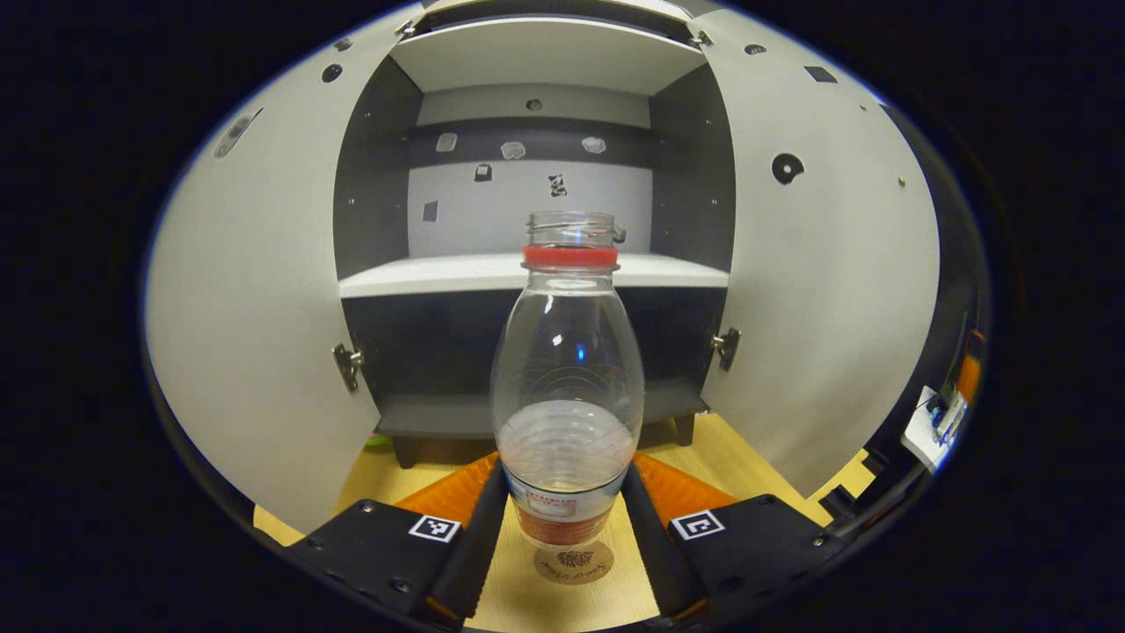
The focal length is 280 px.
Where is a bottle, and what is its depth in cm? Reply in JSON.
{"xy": [568, 374], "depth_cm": 8.3}
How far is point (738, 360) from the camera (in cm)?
27.9
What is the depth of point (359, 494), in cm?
25.9
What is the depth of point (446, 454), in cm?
38.0
